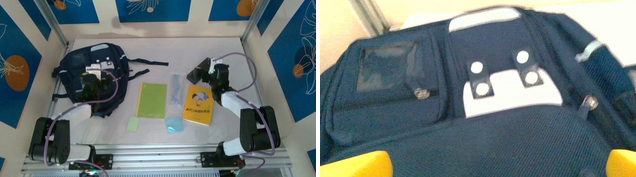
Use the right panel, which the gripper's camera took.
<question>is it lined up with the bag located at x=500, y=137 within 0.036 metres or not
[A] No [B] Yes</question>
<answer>A</answer>
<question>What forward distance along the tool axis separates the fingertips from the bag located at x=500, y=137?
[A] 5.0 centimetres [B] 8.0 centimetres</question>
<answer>B</answer>
